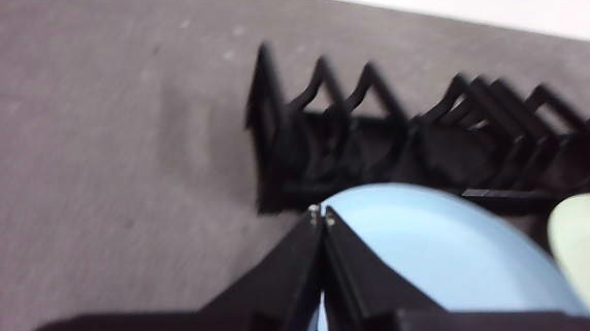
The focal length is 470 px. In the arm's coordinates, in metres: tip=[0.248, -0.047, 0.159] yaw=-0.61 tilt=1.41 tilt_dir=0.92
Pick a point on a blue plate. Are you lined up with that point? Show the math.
Blue plate: at (436, 240)
Spot straight below the gripper: below the image
Gap right in the image ≈ 0.125 m
Gap up in the image ≈ 0.167 m
Image right, in the arm's axes = (cos(yaw), sin(yaw)) = (cos(-0.61), sin(-0.61)) = (0.820, -0.573)
Image up, in the arm's axes = (-sin(yaw), cos(yaw)) = (0.573, 0.820)
Move = gap right × image right + gap up × image up = 0.125 × (0.820, -0.573) + 0.167 × (0.573, 0.820) = (0.198, 0.065) m
Goal = tip + move = (0.248, -0.047) + (0.198, 0.065) = (0.446, 0.018) m
Distance to move = √(0.198² + 0.065²) = 0.208 m
Lined up (within 0.02 m)? 0.208 ≥ 0.02, so no
